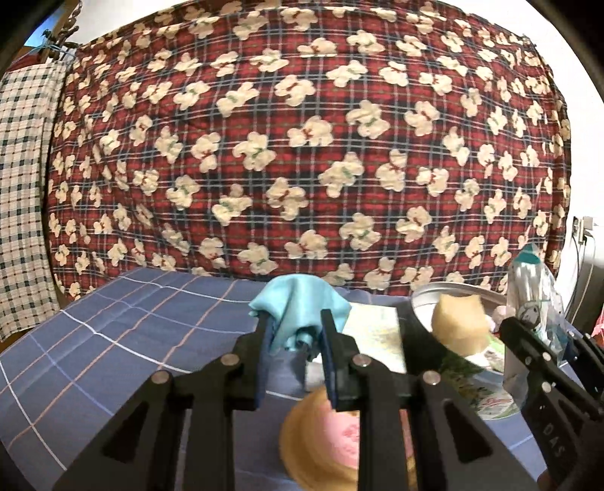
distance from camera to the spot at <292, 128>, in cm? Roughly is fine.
The depth of the spot at <292, 128> is 36 cm.
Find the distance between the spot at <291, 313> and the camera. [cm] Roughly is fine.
From where the picture was taken, the spot at <291, 313> is about 11 cm away.
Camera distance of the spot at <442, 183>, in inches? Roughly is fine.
From where the picture was taken, the spot at <442, 183> is about 15 in away.
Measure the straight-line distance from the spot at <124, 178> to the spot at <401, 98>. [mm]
The spot at <124, 178> and the spot at <401, 98> are 608 mm apart.
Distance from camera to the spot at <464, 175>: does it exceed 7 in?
Yes
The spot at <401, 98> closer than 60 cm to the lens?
Yes
